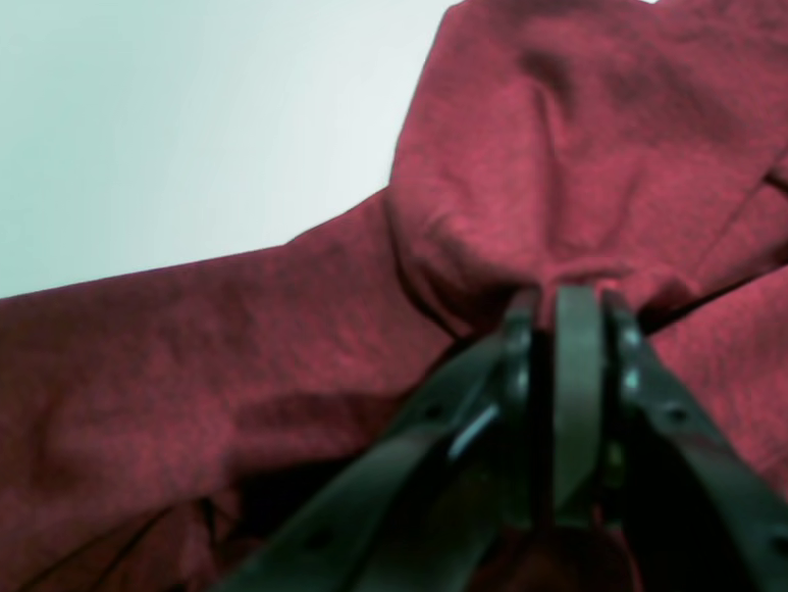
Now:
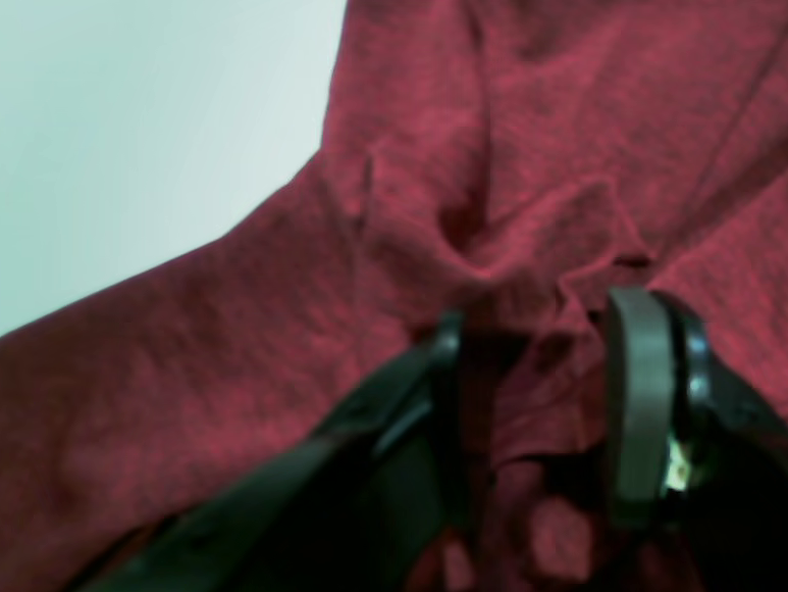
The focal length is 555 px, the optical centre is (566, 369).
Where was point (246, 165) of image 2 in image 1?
[300, 196]
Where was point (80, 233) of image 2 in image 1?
[108, 220]
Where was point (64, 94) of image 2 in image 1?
[116, 90]
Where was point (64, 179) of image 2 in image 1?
[100, 167]
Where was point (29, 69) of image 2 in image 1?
[78, 58]
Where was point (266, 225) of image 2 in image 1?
[319, 252]
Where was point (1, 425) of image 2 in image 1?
out of view
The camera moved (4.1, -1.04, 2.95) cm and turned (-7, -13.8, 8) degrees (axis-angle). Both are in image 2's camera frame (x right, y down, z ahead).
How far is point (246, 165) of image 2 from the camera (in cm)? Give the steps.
In image 1: (300, 196)
Lens distortion: small
With the camera's turn undone = (300, 196) rotated by (7, 13.8, -8) degrees = (418, 166)
Shift in x = 418 − 246 = 172 px
Pixels from centre = 418 − 566 = -148 px
Depth = (focal length × move right − pixels from centre × move ahead) ÷ shift = (555 × 4.1 − (-148) × 2.95) ÷ 172 = (2275.5 − (-436.6)) ÷ 172 = 2712.1 ÷ 172 = 15.8 cm
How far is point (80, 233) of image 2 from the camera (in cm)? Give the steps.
In image 1: (108, 220)
Lens distortion: small
With the camera's turn undone = (108, 220) rotated by (7, 13.8, -8) degrees = (271, 223)
Shift in x = 271 − 80 = 191 px
Pixels from centre = 271 − 566 = -295 px
Depth = (focal length × move right − pixels from centre × move ahead) ÷ shift = (555 × 4.1 − (-295) × 2.95) ÷ 191 = (2275.5 − (-870.25)) ÷ 191 = 3145.75 ÷ 191 = 16.5 cm
